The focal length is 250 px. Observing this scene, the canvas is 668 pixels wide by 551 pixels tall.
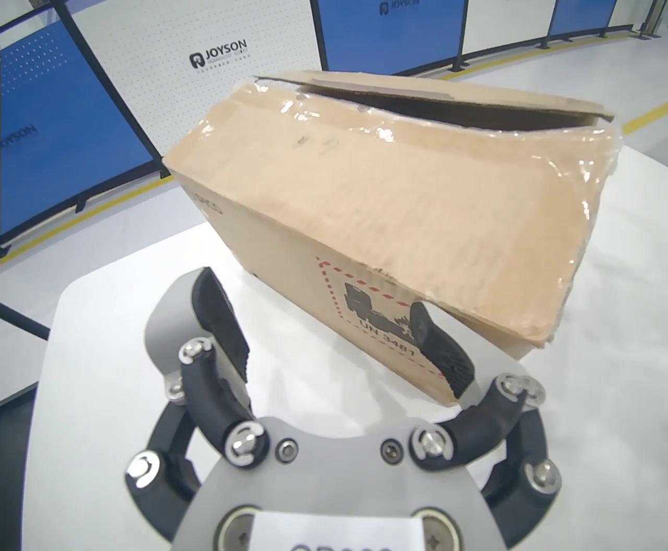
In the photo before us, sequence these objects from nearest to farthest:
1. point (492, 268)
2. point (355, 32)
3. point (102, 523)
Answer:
1. point (492, 268)
2. point (102, 523)
3. point (355, 32)

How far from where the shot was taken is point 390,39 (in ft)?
6.661

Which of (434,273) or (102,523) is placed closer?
(434,273)

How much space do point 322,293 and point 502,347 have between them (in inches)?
5.06

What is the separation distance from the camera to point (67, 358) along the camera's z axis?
0.310m

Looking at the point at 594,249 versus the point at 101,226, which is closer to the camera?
the point at 594,249

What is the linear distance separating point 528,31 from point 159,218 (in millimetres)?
4102

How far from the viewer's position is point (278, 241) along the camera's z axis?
0.175 m

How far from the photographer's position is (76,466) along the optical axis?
0.232 meters

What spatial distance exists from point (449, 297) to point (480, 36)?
353.4cm

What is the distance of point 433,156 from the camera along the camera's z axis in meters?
0.140

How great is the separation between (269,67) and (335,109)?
2236 mm

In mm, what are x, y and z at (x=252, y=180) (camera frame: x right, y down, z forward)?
(-62, -67, 174)

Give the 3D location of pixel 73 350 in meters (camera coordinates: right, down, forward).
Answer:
(-0.363, 0.103, 0.315)

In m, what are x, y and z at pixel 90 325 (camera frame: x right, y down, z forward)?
(-0.356, 0.072, 0.335)

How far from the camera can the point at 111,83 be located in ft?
4.742

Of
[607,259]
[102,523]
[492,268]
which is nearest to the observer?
[492,268]

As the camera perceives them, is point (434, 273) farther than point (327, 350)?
No

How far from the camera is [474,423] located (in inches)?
2.52

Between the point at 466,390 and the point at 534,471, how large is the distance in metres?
0.026

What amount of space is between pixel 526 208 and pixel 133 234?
2.032 meters

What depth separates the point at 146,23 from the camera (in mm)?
1335

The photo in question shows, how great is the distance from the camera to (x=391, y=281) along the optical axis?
0.115m
